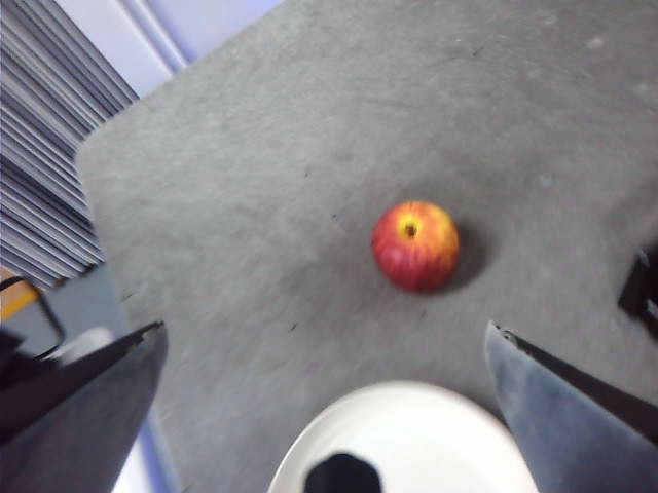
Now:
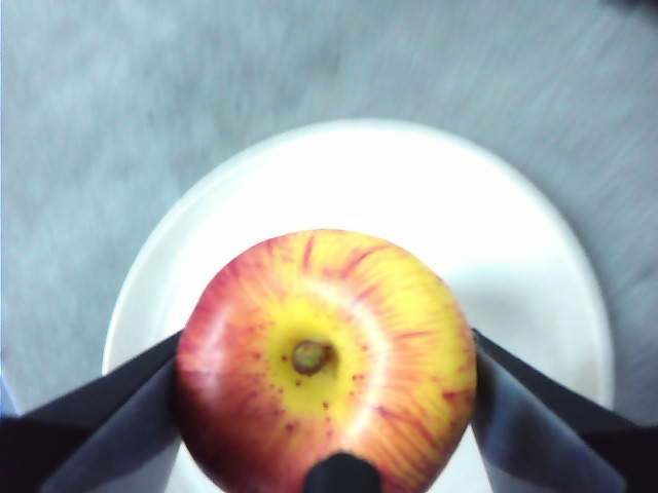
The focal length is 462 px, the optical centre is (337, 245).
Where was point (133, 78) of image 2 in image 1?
[284, 291]
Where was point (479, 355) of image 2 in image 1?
on the gripper
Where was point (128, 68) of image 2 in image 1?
[281, 282]
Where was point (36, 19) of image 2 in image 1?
[218, 222]
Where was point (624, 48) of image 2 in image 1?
[623, 355]
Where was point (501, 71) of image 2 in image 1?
hidden
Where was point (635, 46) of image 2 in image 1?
[631, 355]
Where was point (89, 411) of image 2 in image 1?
on the gripper
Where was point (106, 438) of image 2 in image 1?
on the gripper
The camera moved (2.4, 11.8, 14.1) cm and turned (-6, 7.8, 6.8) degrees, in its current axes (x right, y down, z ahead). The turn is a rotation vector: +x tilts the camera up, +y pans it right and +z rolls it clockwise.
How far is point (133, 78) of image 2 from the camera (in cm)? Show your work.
In image 1: (284, 291)
Lens distortion: small
Corrected for the turn = (284, 291) rotated by (6, -7.8, -6.8) degrees = (223, 253)
Parallax in y = 253 - 78 = 175 px
Pixels from centre = 253 - 245 = 8 px
Depth = (focal length * move down - pixels from centre * move ahead) / parallax = (462 * 11.8 - 8 * 14.1) / 175 = (5451.6 - 112.8) / 175 = 5338.8 / 175 = 30.5 cm
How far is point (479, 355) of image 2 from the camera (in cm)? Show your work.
In image 1: it moves with the camera, so can't triangulate
Estimated depth: about 10.3 cm
